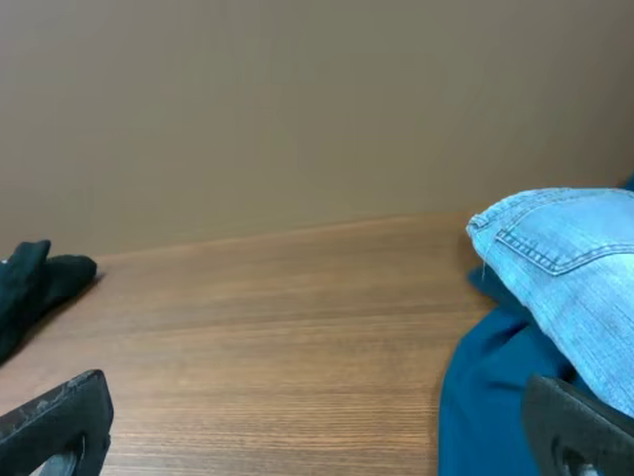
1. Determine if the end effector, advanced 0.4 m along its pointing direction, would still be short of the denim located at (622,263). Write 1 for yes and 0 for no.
0
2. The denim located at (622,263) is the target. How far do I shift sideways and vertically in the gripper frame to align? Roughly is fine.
0.21 m right, 0.07 m down
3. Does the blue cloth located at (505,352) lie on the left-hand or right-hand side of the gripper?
Right
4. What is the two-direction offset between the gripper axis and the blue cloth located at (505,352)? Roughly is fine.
0.13 m right, 0.14 m down
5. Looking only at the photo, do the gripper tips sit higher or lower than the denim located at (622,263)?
Lower
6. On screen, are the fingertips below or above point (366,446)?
Above
